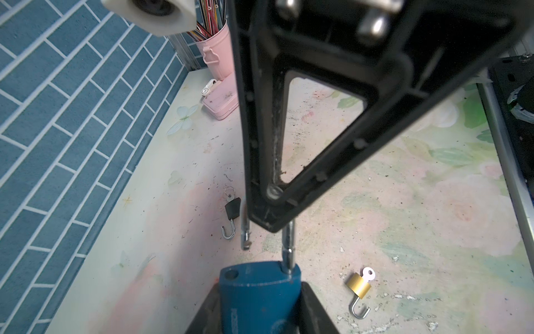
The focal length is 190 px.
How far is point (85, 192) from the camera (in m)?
0.440
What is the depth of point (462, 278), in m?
0.212
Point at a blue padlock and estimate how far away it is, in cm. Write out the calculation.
Position in the image: (257, 291)
Opposite edges: (220, 297), (299, 297)
Size in the image = 299 - 220 = 79 px
Real size ≈ 3.5 cm
Depth = focal length × real size / size in the image = 190 × 3.5 / 79 = 8.4 cm
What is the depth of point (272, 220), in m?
0.079
